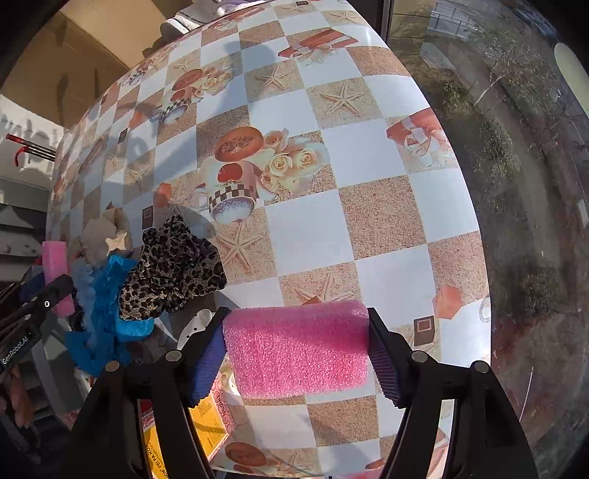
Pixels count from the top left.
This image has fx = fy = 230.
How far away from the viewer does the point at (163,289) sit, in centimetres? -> Around 17.5 cm.
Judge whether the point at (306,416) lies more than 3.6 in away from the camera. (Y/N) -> Y
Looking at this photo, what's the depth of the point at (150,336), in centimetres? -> Its depth is about 21.4 cm.
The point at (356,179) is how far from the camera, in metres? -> I'd say 0.186 m.
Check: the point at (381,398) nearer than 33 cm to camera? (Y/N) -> Y
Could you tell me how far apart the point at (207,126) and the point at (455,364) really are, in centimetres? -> About 36.1 cm, straight-line.
